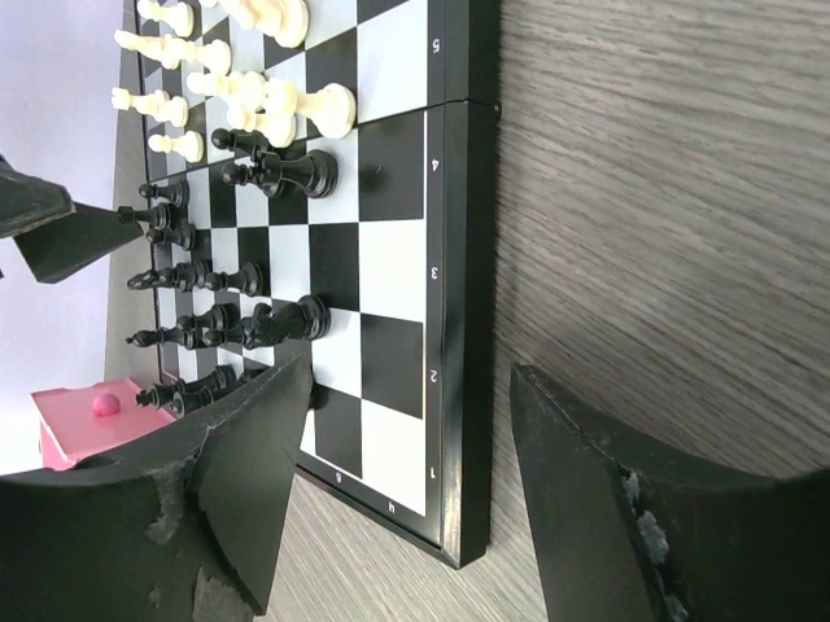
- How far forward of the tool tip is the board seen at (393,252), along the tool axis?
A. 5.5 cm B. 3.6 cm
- B
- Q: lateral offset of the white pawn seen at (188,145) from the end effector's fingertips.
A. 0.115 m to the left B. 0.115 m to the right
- A
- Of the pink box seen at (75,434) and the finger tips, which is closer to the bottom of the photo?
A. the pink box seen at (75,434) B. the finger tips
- A
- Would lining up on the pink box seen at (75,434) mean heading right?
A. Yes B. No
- B
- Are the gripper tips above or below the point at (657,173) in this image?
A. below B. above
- A
